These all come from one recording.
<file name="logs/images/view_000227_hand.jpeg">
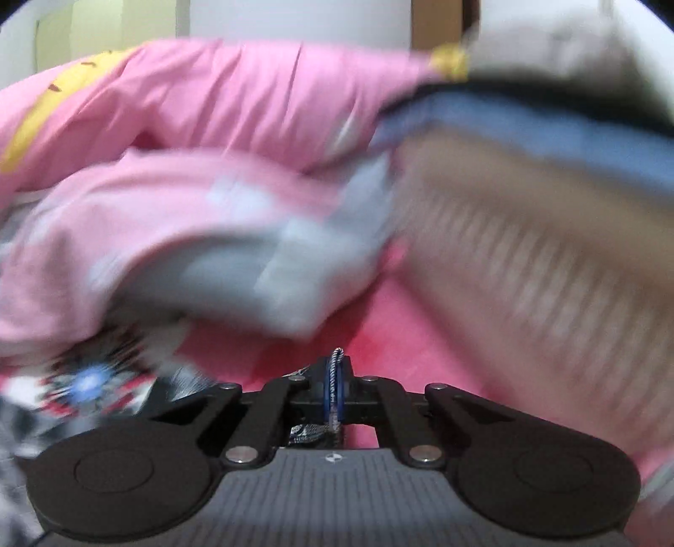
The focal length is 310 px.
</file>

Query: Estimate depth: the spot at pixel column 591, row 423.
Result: 130 millimeters.
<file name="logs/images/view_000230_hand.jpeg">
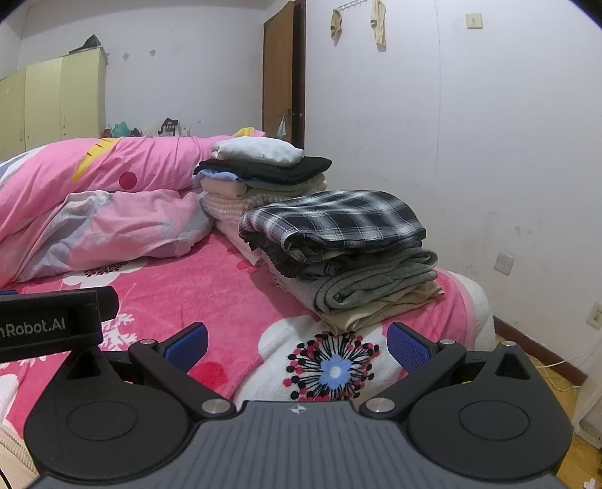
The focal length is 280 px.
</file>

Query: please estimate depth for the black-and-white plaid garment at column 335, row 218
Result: 415 millimeters.
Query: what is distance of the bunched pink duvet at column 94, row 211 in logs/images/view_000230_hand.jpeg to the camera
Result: 557 millimeters.
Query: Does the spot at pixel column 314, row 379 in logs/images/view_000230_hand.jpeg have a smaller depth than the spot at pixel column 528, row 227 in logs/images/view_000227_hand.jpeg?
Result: No.
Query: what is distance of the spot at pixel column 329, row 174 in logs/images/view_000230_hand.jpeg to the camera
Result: 1896 millimeters.
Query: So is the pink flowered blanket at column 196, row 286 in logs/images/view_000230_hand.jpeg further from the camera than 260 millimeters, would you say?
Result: Yes.
